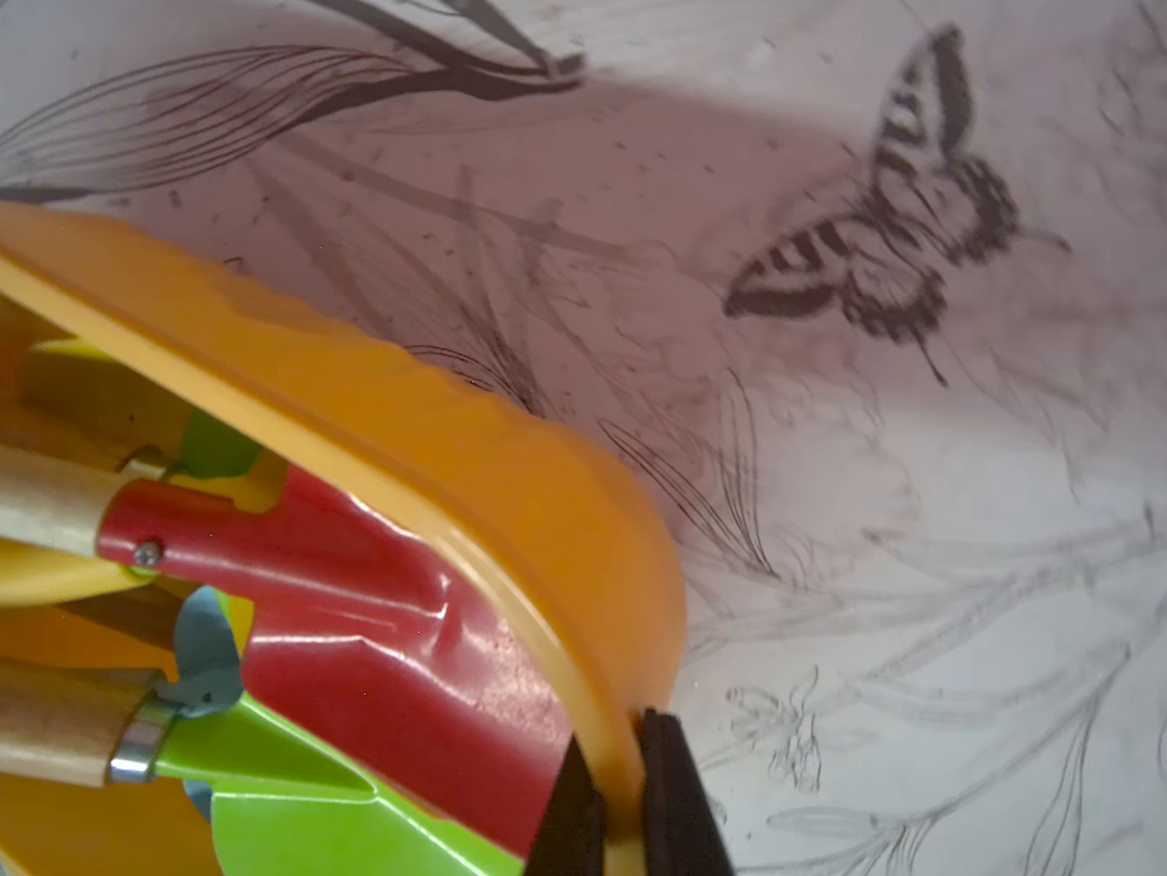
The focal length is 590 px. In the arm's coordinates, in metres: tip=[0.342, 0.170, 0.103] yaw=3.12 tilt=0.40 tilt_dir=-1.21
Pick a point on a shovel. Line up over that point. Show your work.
Shovel: pixel (335, 856)
Spot straight below the gripper: (673, 560)
Error right in the picture: about -0.077 m
Error up in the picture: about -0.054 m
Picture right, in the arm's axes = (cos(yaw), sin(yaw)) = (cos(3.12), sin(3.12)) = (-1.000, 0.022)
Picture up, in the arm's axes = (-sin(yaw), cos(yaw)) = (-0.022, -1.000)
Move = error right * picture right + error up * picture up = -0.077 * (-1.000, 0.022) + (-0.054) * (-0.022, -1.000) = (0.078, 0.052) m
Goal = tip + move = (0.342, 0.170) + (0.078, 0.052) = (0.420, 0.222) m
Length of the move = sqrt(0.078^2 + 0.052^2) = 0.094 m
Already lined up (within 0.02 m)? 0.094 >= 0.02, so no
